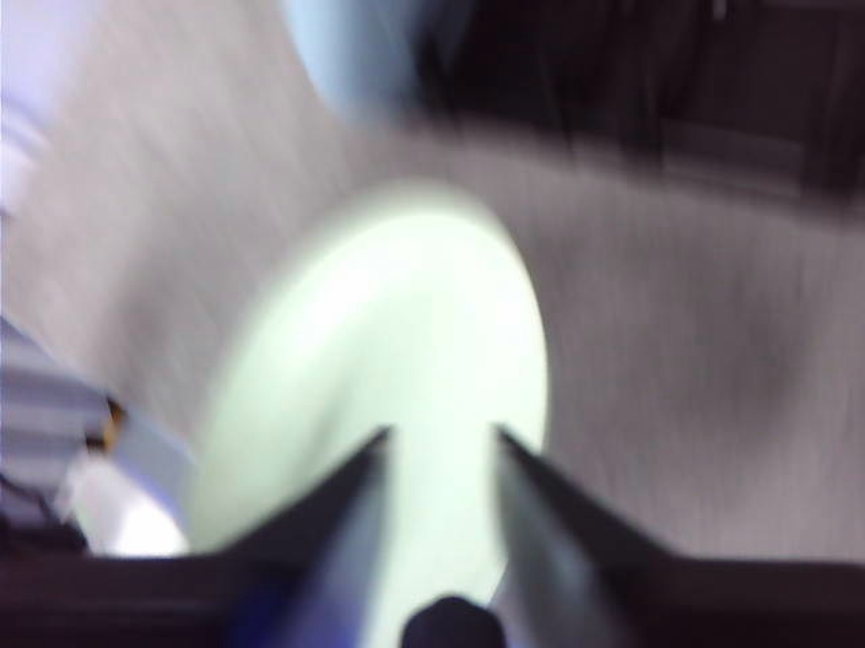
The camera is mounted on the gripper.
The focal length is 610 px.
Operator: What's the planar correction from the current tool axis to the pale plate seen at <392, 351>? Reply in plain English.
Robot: Go 1.0 inches to the left and 1.9 inches down.
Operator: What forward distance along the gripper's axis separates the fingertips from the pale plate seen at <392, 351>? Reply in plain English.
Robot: The pale plate seen at <392, 351>: 6.2 inches.
